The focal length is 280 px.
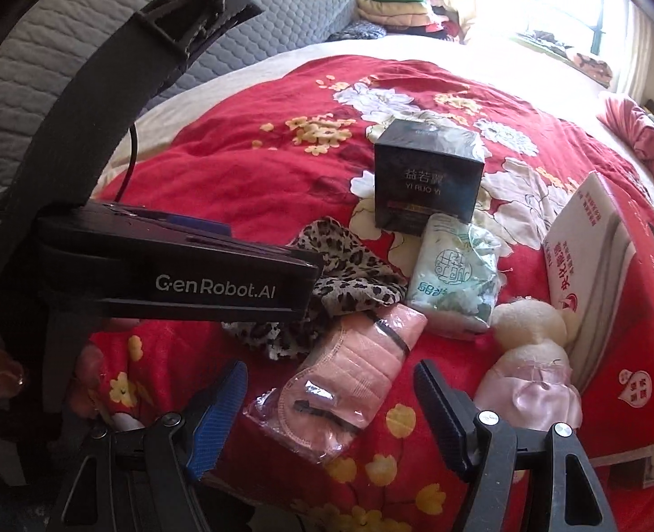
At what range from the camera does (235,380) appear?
99 mm

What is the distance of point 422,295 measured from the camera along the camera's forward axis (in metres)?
0.149

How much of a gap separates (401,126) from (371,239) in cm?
9.4

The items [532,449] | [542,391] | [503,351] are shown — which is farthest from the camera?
[503,351]

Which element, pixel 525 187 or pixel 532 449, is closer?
pixel 532 449

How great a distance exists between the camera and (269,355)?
0.431 ft

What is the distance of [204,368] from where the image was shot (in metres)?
0.142

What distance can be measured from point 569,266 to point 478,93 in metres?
0.460

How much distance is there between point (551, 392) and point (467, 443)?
0.065m

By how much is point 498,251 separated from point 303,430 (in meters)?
0.167

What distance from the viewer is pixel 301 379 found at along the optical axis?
11.8 centimetres

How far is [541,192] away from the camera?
0.218 metres

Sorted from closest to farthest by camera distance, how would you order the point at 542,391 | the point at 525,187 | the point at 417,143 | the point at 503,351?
the point at 542,391 → the point at 503,351 → the point at 417,143 → the point at 525,187

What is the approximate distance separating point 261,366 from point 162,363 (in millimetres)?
69

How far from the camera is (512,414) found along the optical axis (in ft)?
0.286

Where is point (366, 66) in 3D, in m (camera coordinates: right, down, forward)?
(0.082, -0.437, 0.484)

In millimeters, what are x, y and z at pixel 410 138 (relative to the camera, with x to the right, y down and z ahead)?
(58, -91, 173)

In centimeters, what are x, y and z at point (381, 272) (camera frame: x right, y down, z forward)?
(3.2, 0.4, 16.1)

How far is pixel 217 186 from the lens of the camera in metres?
0.240

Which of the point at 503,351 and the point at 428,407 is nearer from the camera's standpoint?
the point at 428,407

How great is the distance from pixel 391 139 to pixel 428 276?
9.5 centimetres

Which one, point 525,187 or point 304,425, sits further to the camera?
point 525,187

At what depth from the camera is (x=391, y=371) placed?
0.401ft
